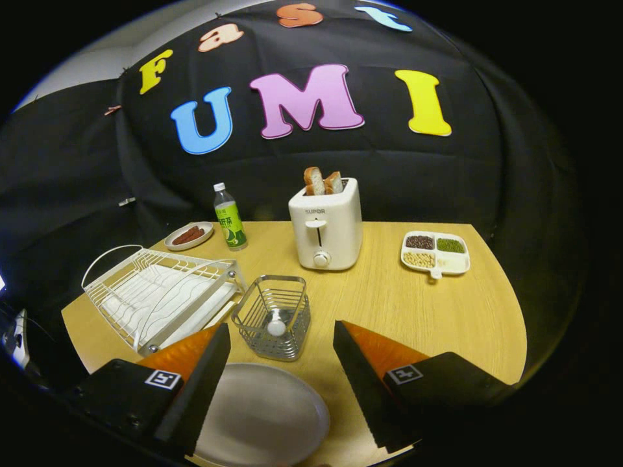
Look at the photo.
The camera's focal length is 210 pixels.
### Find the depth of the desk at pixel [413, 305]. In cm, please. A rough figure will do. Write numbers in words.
thirty centimetres

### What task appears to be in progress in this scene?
Possibly preparing food, such as toast.

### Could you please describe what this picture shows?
The picture shows a wooden table holding a white toaster with bread, a green-labelled bottle, a wire rack, a metal basket, plates and a divided tray, with two gripper jaws in the foreground and colourful letters on a black cloth behind.

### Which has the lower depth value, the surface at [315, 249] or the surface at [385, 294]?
the surface at [385, 294]

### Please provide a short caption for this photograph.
A gripper reaches over a wooden table set with a toaster and other kitchen items.

